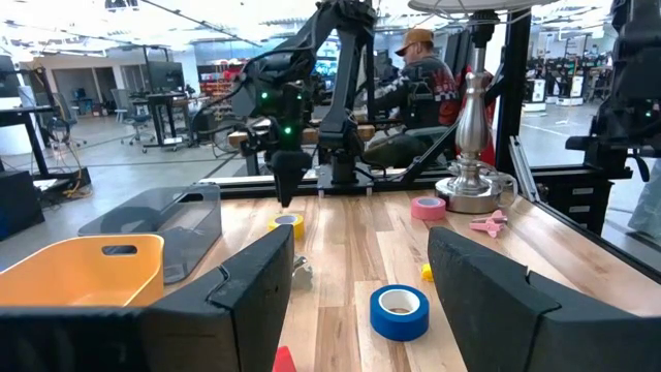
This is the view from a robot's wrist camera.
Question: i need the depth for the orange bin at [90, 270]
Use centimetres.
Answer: About 43.9 centimetres from the camera.

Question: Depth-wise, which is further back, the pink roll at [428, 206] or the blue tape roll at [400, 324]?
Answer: The pink roll, by depth.

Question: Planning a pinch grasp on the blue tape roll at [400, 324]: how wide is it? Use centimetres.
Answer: Best guess: 6.3 centimetres.

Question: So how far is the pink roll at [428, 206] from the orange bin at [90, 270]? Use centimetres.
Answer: I get 55.4 centimetres.

